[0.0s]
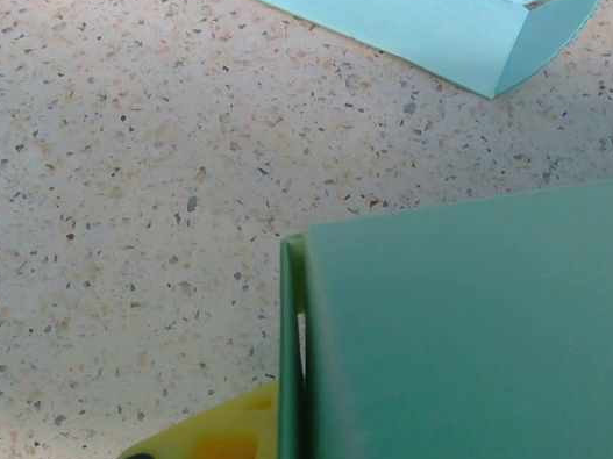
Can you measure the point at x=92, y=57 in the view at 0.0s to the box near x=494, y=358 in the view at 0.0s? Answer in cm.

16.9

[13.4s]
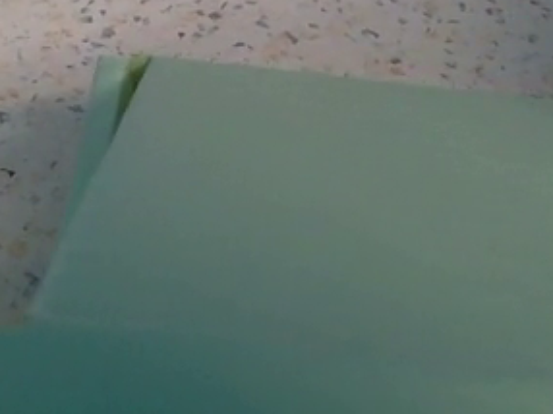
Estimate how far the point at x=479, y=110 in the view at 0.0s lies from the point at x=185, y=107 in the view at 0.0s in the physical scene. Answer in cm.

10.7

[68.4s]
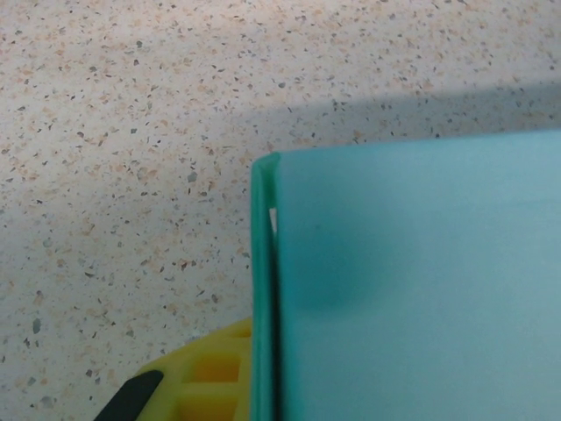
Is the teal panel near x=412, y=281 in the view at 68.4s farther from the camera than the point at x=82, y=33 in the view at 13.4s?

no

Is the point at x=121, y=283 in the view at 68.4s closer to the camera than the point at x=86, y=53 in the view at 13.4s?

yes

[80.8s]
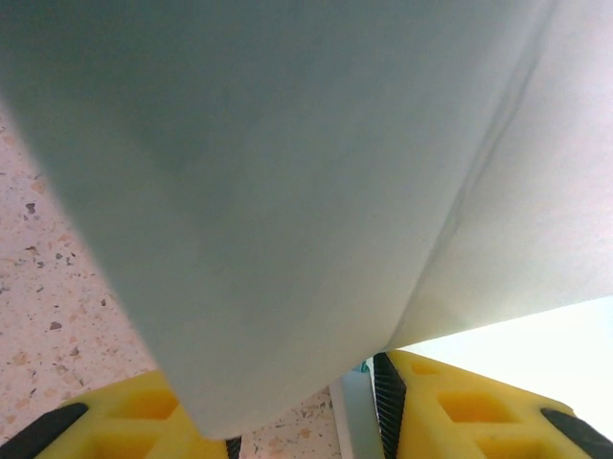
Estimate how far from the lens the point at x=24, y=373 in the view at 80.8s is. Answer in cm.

10.2

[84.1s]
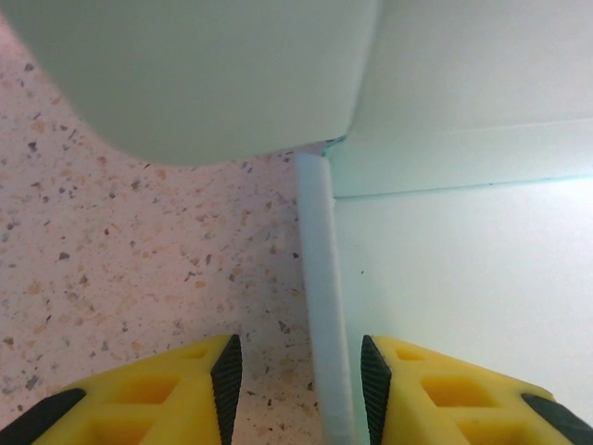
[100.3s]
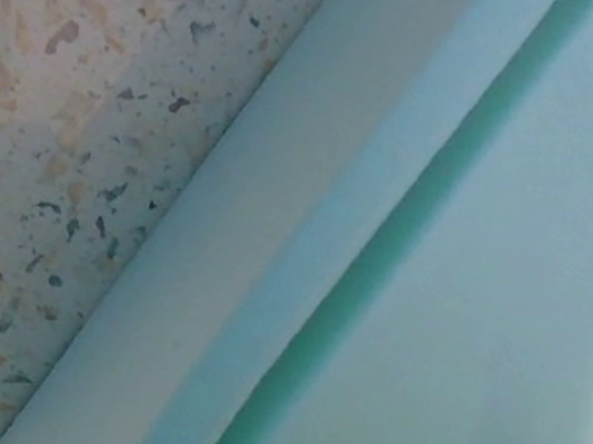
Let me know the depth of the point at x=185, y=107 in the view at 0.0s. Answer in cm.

16.4

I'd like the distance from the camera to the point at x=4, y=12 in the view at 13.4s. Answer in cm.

18.2

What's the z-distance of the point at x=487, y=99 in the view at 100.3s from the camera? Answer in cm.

8.2

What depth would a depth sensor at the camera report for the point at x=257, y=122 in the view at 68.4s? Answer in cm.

16.0

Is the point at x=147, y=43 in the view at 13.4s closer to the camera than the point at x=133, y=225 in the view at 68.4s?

no

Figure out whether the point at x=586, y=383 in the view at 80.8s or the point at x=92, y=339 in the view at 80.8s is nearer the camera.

point at x=92, y=339 in the view at 80.8s

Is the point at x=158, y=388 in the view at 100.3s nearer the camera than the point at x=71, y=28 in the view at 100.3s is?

yes

